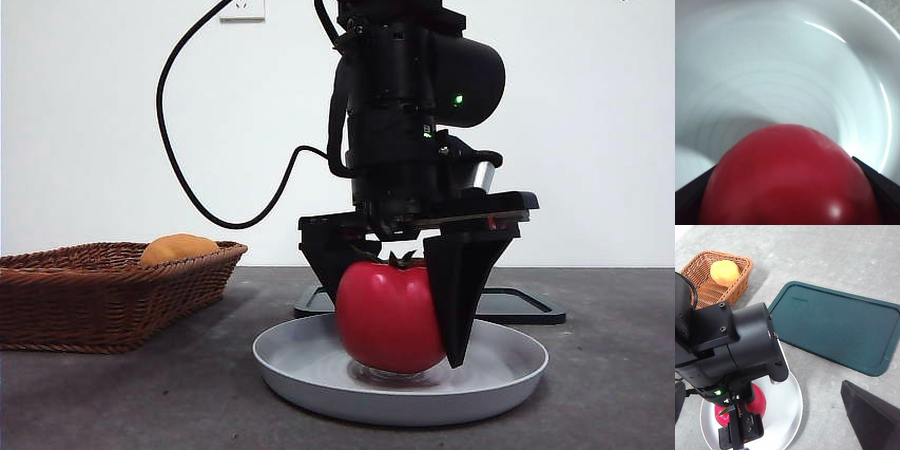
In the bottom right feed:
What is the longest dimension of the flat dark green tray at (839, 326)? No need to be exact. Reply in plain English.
Estimated 27 centimetres.
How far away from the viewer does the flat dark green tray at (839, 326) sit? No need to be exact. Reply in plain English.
It's about 43 centimetres away.
